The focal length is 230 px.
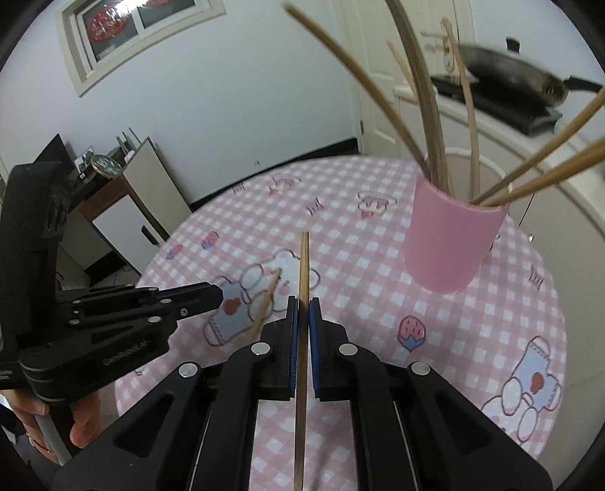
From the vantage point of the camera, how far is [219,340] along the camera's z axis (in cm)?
21.0

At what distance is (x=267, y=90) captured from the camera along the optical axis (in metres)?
1.214

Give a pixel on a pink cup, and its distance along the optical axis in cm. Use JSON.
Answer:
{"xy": [450, 238], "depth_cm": 14.0}

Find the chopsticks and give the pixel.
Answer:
(303, 302)

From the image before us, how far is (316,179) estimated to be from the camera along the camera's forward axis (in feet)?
1.138

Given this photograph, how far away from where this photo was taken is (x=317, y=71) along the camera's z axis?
1.201 m

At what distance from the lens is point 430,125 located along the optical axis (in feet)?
0.338

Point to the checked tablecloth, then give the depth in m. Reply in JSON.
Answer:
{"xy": [359, 242], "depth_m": 0.252}

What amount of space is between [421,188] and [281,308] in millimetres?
162

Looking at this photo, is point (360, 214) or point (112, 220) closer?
point (360, 214)

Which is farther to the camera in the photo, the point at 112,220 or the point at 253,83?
the point at 253,83

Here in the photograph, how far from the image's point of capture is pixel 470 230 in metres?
0.125

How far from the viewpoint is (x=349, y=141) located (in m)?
1.639

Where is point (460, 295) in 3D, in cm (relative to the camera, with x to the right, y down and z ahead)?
(15.2, 4.7, 18.2)

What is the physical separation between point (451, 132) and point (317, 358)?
0.481 m

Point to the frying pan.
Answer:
(522, 81)

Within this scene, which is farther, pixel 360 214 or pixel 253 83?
pixel 253 83

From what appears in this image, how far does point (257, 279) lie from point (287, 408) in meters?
0.138

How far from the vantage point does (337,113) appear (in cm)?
146.3

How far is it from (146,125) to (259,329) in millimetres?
1497

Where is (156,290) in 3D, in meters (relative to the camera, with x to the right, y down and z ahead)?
(-0.104, 0.032, 0.144)
